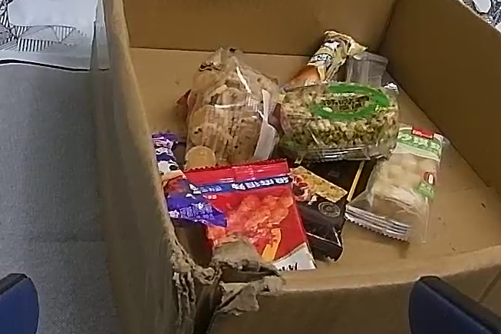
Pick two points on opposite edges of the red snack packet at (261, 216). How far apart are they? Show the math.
True size ≈ 5.4 cm
Opposite edges: (205, 231), (296, 207)
Apparent size = √((296 - 205)² + (231 - 207)²) = 94 px
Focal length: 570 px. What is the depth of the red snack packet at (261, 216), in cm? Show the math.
Depth = focal length · true size / apparent size = 570 · 5.4 / 94 = 32.7 cm
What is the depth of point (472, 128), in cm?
42.9
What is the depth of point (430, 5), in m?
0.475
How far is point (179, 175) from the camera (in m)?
0.299
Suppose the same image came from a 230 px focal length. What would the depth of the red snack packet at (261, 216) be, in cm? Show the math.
Depth = focal length · true size / apparent size = 230 · 5.4 / 94 = 13.2 cm
